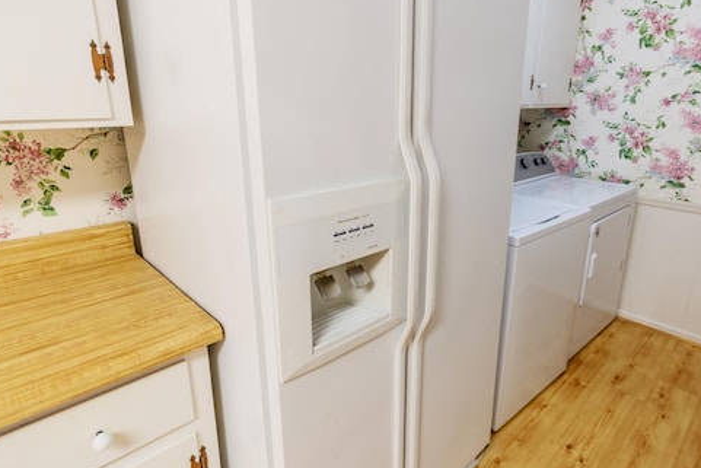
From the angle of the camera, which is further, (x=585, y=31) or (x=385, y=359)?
(x=585, y=31)

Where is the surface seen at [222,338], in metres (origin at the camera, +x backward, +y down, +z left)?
(-0.98, 0.23, 0.28)

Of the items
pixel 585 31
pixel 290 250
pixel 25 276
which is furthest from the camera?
pixel 585 31

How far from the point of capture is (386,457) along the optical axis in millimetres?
1169

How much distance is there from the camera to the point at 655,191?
2390mm

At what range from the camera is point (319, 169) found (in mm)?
806

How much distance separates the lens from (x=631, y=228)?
249 cm

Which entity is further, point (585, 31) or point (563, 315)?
point (585, 31)

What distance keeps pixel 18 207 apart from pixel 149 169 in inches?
17.6

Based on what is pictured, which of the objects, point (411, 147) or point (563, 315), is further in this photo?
point (563, 315)

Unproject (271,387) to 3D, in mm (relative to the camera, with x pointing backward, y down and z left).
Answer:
(-865, 304, 154)

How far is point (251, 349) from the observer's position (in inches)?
34.3

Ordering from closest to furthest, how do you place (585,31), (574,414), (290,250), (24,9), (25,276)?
(290,250) → (24,9) → (25,276) → (574,414) → (585,31)

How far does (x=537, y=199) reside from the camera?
2.12 metres

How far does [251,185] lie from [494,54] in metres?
0.79

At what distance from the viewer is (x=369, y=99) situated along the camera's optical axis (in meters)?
0.85

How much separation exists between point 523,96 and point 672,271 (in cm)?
143

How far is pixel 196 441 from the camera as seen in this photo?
1046mm

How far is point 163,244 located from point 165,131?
0.35m

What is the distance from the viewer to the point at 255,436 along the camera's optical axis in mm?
959

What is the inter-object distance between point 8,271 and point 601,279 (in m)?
2.56

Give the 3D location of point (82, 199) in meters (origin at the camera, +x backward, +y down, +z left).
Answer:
(-1.41, -0.11, 0.85)

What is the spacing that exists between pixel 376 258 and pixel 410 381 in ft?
1.27
